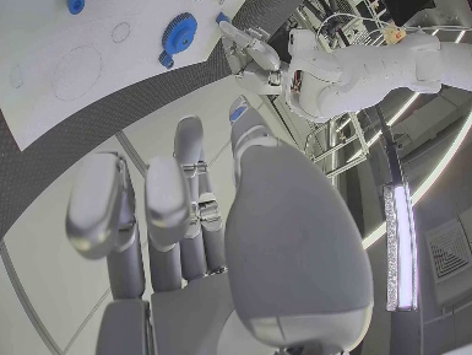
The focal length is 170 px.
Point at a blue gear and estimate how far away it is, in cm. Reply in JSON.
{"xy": [179, 33], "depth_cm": 20.8}
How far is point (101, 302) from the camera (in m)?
0.679
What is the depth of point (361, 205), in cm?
236.3
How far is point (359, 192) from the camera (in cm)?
253.2
